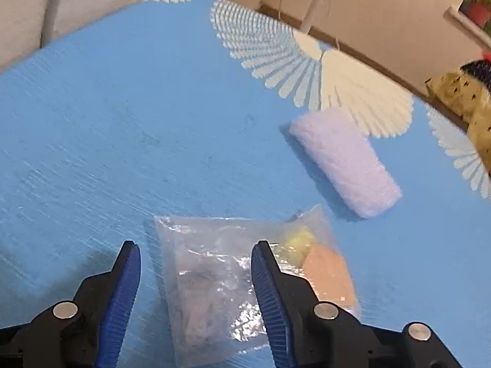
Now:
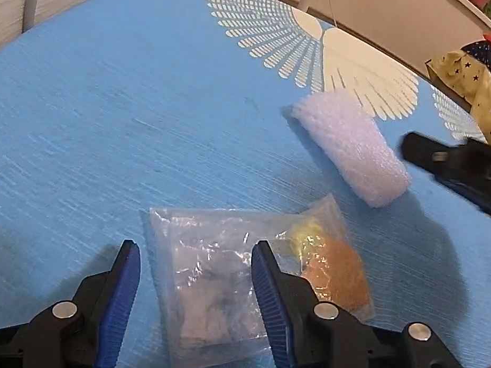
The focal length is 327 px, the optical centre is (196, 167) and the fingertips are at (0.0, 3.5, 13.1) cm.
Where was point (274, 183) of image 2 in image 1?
[270, 194]
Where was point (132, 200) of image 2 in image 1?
[142, 205]
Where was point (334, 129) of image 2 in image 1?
[328, 145]
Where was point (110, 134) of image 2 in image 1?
[121, 146]
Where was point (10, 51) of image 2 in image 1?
[28, 65]
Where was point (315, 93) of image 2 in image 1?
[312, 112]
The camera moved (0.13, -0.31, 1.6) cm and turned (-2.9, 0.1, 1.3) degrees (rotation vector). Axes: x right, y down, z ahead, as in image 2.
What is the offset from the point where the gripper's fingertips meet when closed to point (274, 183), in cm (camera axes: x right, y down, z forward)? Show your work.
Same point in image 1: (270, 194)
Lens distortion: small
With the camera's turn undone = (270, 194) rotated by (2.9, -0.1, -1.3) degrees = (270, 176)
Shift in y = 176 - 183 = -7 px, too small to triangulate
Depth ~ 16.7 cm
Right of the camera = (x - centre x) * depth / focal length = (274 - 196) * 16.7 / 327 = 4.0 cm
Down from the camera = (y - centre y) * depth / focal length = (183 - 167) * 16.7 / 327 = 0.8 cm
Offset = (right, down, depth) - fingertips = (4.0, 0.8, 16.7) - (0.0, 3.5, 13.1) = (4.0, -2.7, 3.6) cm
Between the fingers? no
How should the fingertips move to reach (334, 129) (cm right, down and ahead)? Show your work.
Same point in image 1: (328, 145)
Lens distortion: too large to triangulate
Depth ~ 19.5 cm
Right of the camera ~ 8.8 cm
Down from the camera ~ -2.5 cm
Offset = (right, down, depth) - fingertips = (8.8, -2.5, 19.5) - (0.0, 3.5, 13.1) = (8.8, -6.0, 6.4) cm
Between the fingers? no
